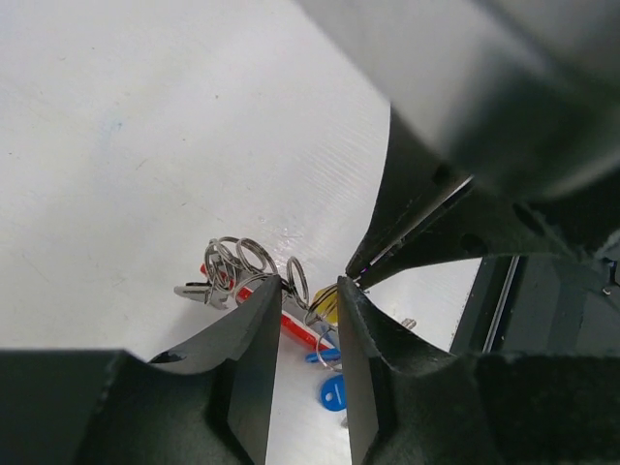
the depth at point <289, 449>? roughly 23.7 cm
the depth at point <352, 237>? roughly 29.4 cm
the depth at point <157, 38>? roughly 31.1 cm
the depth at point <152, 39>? roughly 31.0 cm
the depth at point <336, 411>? roughly 24.9 cm
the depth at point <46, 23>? roughly 29.2 cm
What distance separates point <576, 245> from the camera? roughly 6.4 cm
